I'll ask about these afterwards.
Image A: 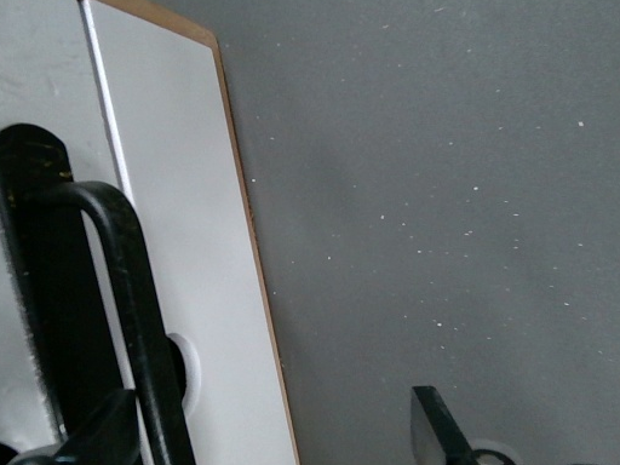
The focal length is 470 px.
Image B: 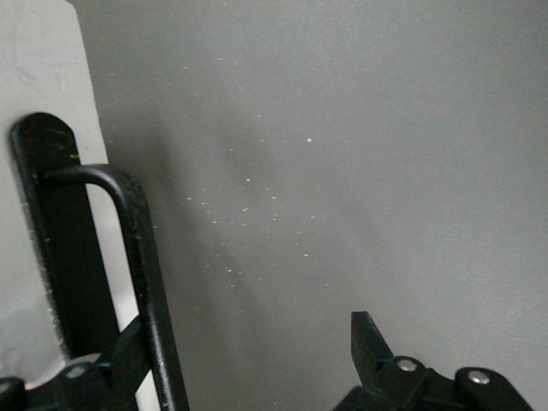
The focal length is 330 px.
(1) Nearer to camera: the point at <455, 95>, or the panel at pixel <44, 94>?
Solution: the panel at pixel <44, 94>
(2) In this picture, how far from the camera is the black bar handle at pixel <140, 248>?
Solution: approx. 125 millimeters
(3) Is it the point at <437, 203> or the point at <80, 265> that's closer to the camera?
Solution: the point at <80, 265>
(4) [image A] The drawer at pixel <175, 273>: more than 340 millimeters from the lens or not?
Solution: no
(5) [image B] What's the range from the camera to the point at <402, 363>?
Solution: approx. 106 millimeters
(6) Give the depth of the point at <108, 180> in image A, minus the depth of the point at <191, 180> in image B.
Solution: -108 millimeters
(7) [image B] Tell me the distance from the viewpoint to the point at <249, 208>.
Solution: approx. 283 millimeters
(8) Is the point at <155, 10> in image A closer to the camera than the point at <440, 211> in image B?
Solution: yes
